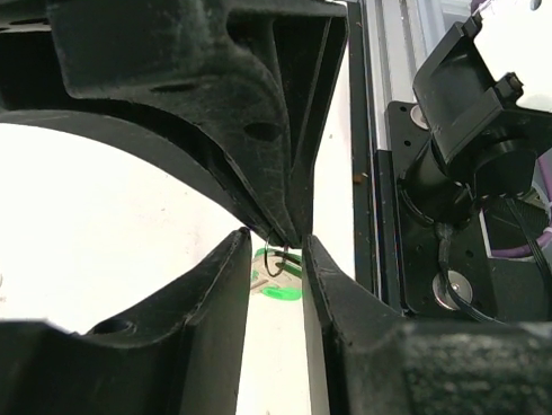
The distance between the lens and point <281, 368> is 286 millimetres.
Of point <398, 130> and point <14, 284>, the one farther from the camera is point <398, 130>.
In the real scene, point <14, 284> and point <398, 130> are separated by 317 millimetres, point to point.
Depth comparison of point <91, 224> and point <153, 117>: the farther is point <91, 224>.
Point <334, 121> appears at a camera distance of 394 millimetres.
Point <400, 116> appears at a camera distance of 394 millimetres.
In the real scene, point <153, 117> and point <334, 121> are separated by 319 millimetres, point to point.
